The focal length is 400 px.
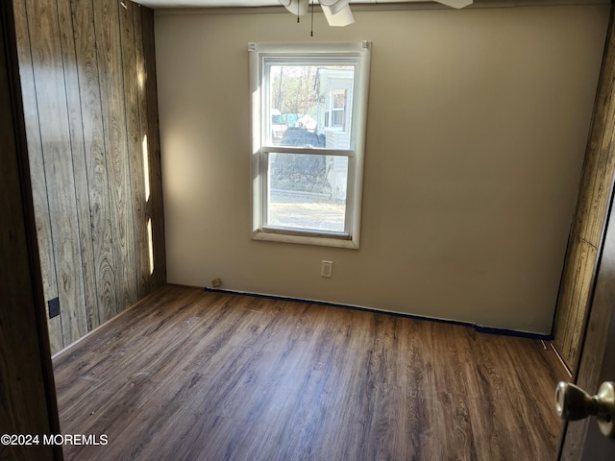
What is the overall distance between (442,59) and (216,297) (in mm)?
2549

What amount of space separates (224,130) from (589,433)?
2.99 metres

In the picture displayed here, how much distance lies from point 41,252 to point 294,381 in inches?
65.1

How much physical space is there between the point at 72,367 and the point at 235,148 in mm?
1885

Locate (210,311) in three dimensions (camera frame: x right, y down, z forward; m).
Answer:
(-0.77, 0.65, 3.21)

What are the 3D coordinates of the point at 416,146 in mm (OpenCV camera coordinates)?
(784, -605, 2889)

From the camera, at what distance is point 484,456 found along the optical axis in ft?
6.04

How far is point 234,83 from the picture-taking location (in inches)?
122

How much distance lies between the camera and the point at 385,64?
2816 millimetres

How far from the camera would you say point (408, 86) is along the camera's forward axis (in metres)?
2.81

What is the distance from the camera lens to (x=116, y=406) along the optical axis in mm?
2082

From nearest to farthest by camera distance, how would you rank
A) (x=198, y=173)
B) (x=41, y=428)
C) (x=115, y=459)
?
(x=41, y=428), (x=115, y=459), (x=198, y=173)

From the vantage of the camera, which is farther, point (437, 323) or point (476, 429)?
point (437, 323)

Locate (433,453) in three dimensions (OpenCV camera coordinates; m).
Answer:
(0.58, 1.03, 1.84)

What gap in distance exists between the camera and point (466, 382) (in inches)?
94.1

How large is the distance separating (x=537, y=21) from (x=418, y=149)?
41.3 inches

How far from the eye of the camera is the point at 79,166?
8.38ft

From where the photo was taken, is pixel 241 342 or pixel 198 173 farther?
pixel 198 173

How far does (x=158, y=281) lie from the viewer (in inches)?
141

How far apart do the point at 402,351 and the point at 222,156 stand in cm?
202

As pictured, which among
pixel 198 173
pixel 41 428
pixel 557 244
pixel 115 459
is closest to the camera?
pixel 41 428

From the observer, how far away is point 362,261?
3.20 m

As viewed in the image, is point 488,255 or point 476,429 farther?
point 488,255
